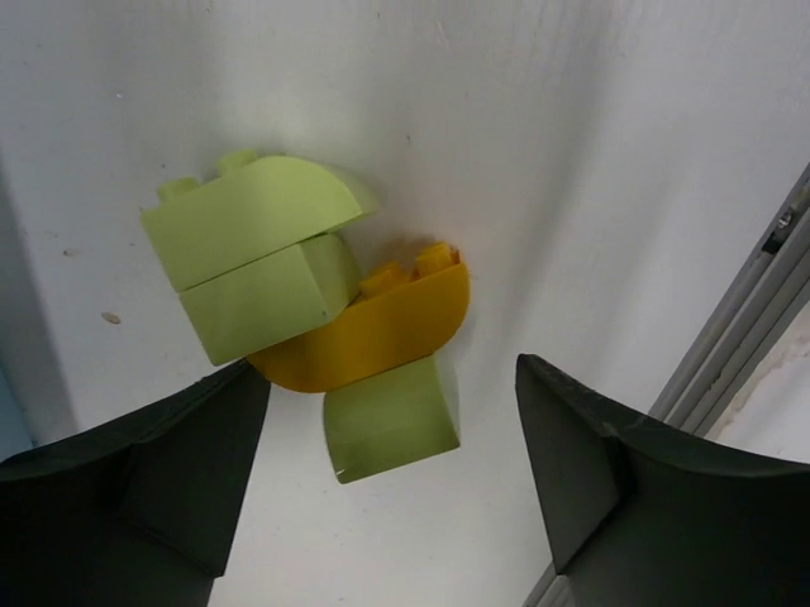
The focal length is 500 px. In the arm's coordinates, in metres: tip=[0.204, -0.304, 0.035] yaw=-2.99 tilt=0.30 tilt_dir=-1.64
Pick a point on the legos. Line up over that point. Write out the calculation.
Legos: at (367, 329)
Where the gripper would land: (389, 364)
Error right in the image ≈ -0.005 m
Error up in the image ≈ 0.022 m
Image right, in the arm's axes = (cos(yaw), sin(yaw)) = (cos(-2.99), sin(-2.99)) = (-0.989, -0.151)
Image up, in the arm's axes = (-sin(yaw), cos(yaw)) = (0.151, -0.989)
Move = error right * image right + error up * image up = -0.005 * (-0.989, -0.151) + 0.022 * (0.151, -0.989) = (0.008, -0.021) m
Goal = tip + move = (0.204, -0.304) + (0.008, -0.021) = (0.212, -0.325) m
Length of the move = sqrt(0.008^2 + (-0.021)^2) = 0.022 m
Lined up already (within 0.02 m)? 0.022 >= 0.02, so no
